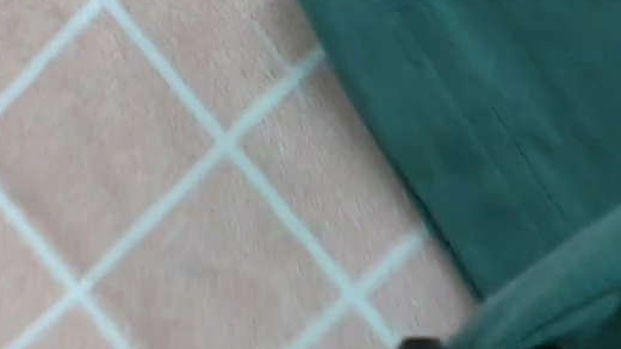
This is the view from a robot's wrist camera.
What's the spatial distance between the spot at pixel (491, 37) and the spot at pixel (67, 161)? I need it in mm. 97 mm
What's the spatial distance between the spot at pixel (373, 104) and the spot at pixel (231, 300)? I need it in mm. 53 mm
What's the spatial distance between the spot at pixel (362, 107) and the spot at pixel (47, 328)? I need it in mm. 88 mm
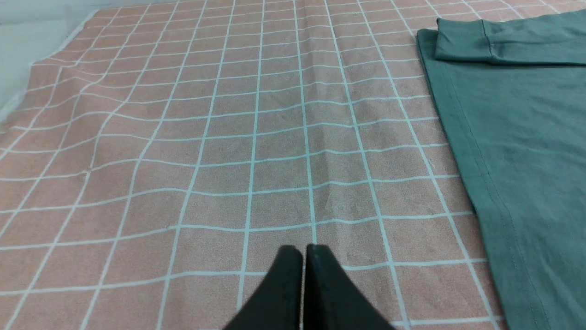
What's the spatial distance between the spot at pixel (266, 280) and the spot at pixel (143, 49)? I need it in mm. 540 mm
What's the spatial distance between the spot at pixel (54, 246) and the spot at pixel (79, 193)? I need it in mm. 55 mm
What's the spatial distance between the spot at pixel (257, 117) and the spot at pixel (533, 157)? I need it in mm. 240 mm
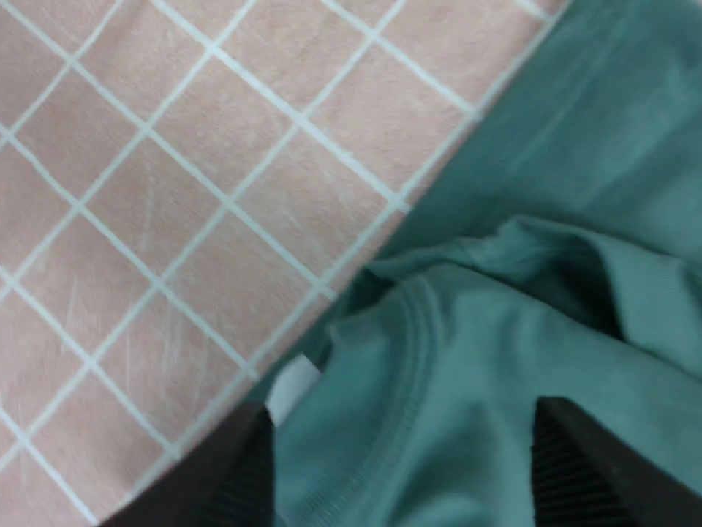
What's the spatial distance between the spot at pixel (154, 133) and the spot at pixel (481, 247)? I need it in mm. 138 mm
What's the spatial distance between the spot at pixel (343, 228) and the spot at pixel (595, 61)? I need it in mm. 99 mm
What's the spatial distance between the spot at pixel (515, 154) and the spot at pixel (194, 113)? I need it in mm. 121 mm
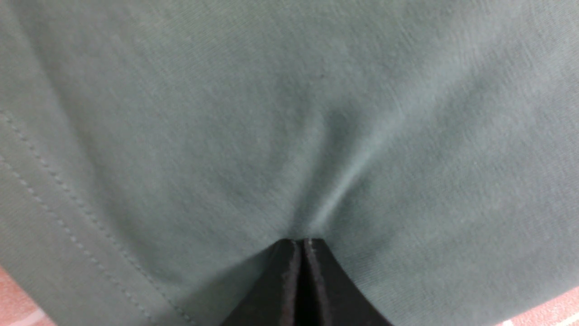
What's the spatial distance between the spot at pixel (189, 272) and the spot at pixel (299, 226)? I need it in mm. 33 mm
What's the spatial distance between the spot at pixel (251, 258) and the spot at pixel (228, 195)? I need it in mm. 20 mm
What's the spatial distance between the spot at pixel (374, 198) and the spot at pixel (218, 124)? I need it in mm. 45 mm
